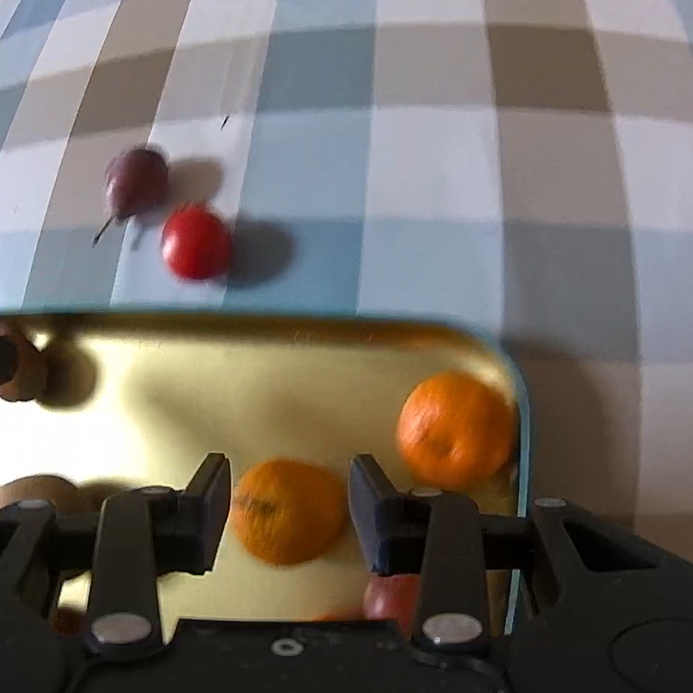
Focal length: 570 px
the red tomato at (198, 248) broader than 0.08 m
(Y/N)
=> N
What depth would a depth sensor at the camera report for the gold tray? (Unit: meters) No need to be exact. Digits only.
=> 0.26
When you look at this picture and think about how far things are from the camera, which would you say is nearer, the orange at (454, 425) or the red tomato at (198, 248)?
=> orange
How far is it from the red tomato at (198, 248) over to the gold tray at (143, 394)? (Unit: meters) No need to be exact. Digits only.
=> 0.07
